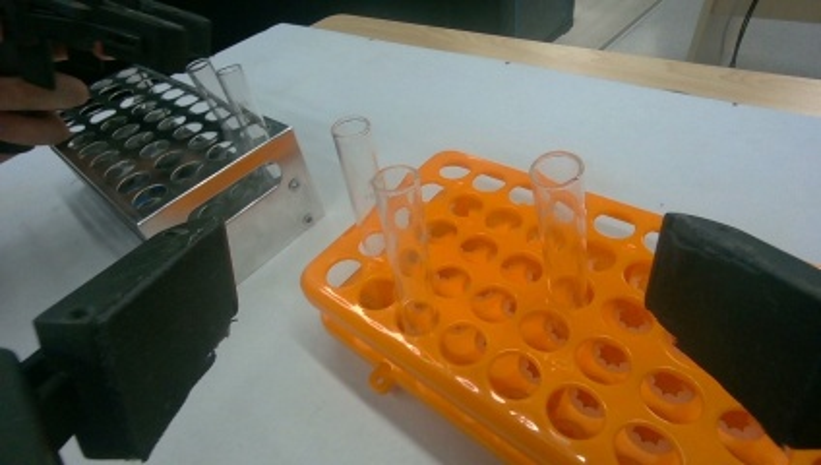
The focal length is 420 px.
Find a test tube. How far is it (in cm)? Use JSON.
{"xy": [556, 169], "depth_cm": 12.6}
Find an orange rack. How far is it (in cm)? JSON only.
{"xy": [572, 388], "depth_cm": 14.5}
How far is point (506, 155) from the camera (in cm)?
32.0
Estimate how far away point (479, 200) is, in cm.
21.7
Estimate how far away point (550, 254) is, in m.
0.144
